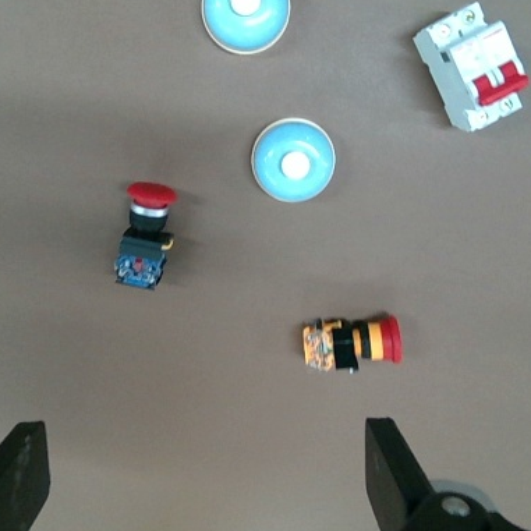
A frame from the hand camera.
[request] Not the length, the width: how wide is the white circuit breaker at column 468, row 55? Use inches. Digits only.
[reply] 2.3
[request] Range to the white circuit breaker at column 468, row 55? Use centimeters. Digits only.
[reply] 33.6
